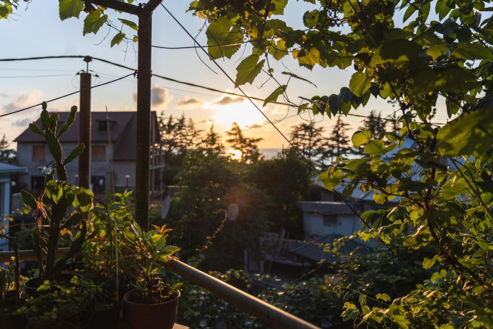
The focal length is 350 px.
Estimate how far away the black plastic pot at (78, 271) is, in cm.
174.3
